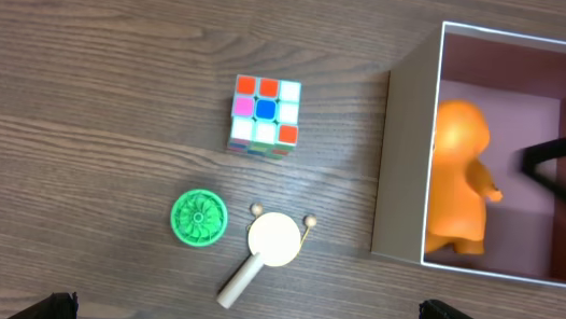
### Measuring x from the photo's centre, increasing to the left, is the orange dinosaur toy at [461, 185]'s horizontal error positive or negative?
Negative

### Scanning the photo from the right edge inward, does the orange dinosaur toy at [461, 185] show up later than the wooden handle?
No

